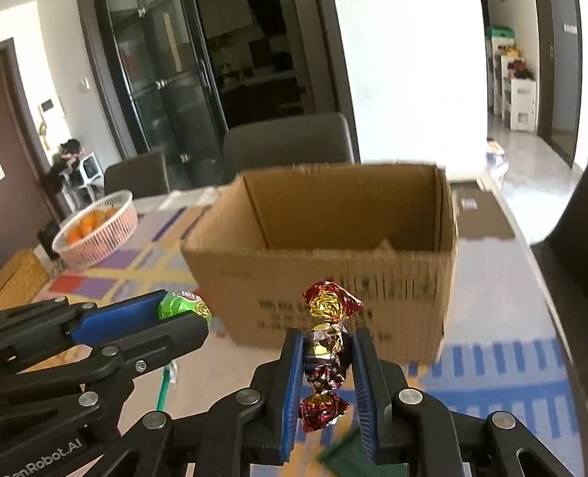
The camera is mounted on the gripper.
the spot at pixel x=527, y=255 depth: 347 mm
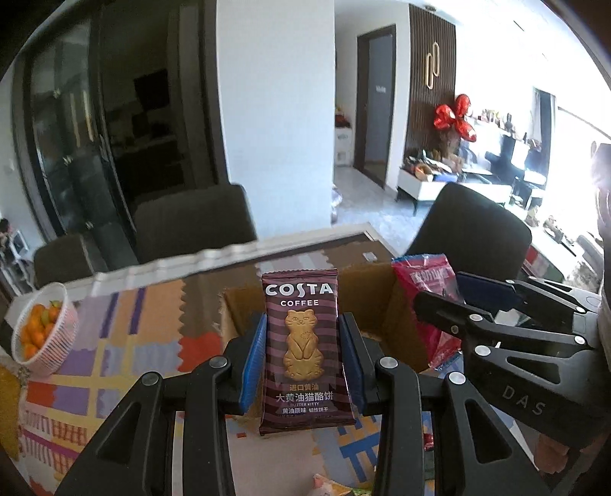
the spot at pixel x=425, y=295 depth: 126 mm
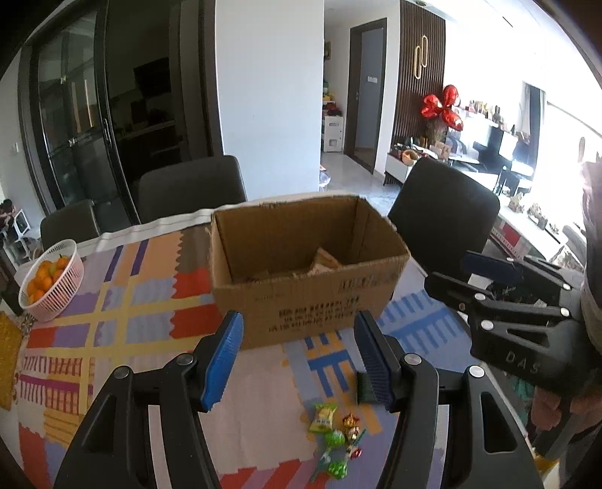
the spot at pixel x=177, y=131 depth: 1252 mm
